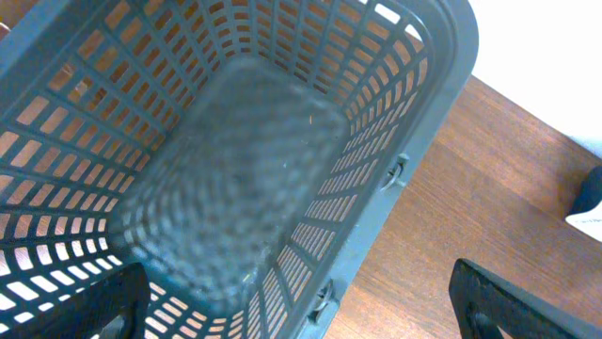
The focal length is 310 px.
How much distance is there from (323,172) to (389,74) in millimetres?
188

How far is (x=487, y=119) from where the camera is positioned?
54.2 centimetres

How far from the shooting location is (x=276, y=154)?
47.7cm

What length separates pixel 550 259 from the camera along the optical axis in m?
0.505

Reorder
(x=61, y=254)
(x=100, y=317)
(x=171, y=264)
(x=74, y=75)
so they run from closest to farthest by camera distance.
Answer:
(x=100, y=317), (x=74, y=75), (x=61, y=254), (x=171, y=264)

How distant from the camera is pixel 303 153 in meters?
0.480

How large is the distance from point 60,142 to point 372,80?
13.58 inches

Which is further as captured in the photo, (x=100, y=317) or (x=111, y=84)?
(x=111, y=84)

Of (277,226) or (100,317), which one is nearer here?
(100,317)

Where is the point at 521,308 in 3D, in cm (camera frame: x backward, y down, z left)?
(-6.7, 3.0, -4.8)

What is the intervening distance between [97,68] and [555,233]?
27.45 inches

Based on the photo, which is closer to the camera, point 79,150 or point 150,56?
point 79,150

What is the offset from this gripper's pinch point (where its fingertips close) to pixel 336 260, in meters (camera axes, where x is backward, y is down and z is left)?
(-0.113, 0.027, -0.024)

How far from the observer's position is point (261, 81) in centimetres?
49.7

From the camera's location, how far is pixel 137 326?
91 millimetres

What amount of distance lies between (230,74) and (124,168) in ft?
0.703

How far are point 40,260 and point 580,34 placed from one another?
0.715m

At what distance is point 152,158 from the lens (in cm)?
46.0

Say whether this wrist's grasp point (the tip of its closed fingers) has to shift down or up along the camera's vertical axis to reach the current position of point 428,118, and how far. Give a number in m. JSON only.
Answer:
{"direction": "up", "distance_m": 0.072}

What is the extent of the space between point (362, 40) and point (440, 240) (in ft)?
1.113

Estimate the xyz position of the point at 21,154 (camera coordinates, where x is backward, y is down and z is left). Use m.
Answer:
(-0.274, -0.014, 0.255)

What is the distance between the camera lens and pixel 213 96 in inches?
19.16

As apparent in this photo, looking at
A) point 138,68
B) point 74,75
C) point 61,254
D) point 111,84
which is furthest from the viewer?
point 61,254

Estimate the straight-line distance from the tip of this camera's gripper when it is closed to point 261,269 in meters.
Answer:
0.372

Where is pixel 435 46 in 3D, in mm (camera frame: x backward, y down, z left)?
(-252, -103, -110)

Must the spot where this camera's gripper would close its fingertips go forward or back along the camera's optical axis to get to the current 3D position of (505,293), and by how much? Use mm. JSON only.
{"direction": "back", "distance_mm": 23}

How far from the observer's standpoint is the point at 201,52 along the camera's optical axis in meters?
0.421
